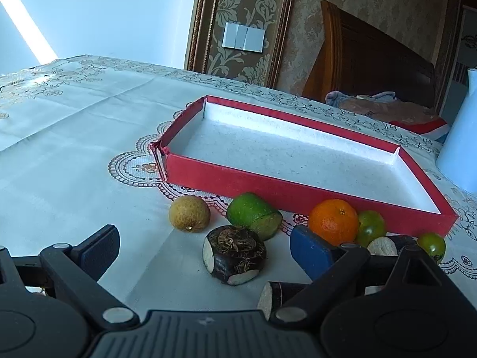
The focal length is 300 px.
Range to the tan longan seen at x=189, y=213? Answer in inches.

Roughly 8.0 inches from the viewpoint.

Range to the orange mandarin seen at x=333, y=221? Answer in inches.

Roughly 8.2 inches from the viewpoint.

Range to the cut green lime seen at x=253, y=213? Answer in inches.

Roughly 8.1 inches from the viewpoint.

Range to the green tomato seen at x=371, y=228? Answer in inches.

Roughly 8.4 inches from the viewpoint.

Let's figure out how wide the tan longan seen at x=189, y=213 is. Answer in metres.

roughly 0.030 metres

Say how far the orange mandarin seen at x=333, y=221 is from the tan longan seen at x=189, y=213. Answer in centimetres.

Around 11.0 centimetres.

